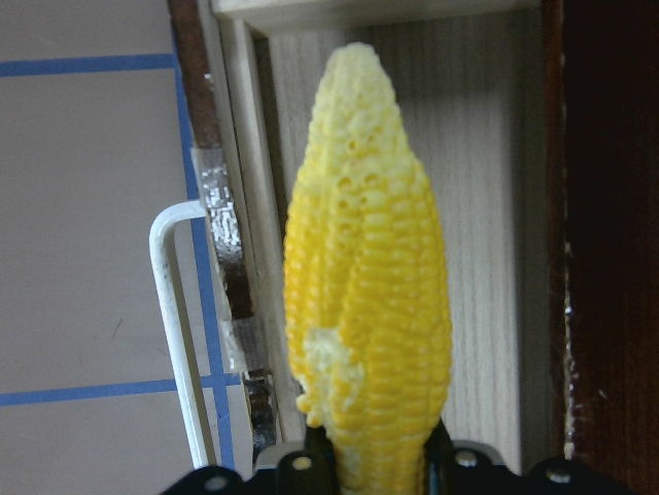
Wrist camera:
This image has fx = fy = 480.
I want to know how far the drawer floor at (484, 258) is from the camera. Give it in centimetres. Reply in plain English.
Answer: 24.1 cm from the camera.
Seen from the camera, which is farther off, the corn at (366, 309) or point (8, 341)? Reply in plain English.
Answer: It would be point (8, 341).
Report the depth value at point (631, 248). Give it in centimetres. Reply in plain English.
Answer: Close to 15.6 cm.
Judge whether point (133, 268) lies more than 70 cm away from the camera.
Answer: No
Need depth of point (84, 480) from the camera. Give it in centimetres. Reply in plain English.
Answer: Roughly 38.8 cm.
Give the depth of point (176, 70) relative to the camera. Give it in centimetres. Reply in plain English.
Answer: 33.2 cm.
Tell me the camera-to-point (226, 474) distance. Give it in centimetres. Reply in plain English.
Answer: Approximately 10.7 cm.
